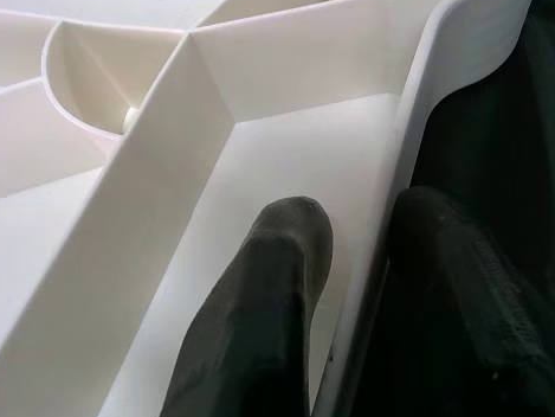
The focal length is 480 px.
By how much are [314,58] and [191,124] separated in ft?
0.133

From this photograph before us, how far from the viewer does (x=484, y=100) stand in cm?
12.7

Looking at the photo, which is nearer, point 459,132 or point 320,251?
point 320,251

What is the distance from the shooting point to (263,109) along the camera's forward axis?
0.152 m

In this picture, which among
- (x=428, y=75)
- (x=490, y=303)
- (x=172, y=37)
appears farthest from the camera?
(x=172, y=37)

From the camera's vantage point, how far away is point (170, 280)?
0.439 feet

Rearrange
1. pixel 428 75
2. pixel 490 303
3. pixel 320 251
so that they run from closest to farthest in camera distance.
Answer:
pixel 490 303 → pixel 320 251 → pixel 428 75

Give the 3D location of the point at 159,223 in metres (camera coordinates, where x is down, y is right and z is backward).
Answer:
(0.004, -0.031, -0.131)

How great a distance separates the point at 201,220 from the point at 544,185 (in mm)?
91

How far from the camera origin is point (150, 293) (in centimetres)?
13.2

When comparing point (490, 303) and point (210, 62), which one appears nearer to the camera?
point (490, 303)

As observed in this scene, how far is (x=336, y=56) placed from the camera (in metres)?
0.131

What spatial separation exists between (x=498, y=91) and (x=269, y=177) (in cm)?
6.9

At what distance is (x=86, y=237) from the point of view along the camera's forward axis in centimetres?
10.9

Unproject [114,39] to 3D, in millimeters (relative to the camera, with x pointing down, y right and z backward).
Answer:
(-52, -50, -148)

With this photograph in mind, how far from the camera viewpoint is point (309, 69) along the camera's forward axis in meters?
0.136

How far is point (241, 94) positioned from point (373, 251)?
0.275ft

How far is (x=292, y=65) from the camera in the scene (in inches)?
5.39

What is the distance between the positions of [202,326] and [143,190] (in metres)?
0.067

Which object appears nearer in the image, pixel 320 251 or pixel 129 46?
pixel 320 251

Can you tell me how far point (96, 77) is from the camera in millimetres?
157

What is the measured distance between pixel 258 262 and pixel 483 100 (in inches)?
3.61

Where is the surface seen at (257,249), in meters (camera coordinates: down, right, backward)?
(0.006, -0.003, -0.071)
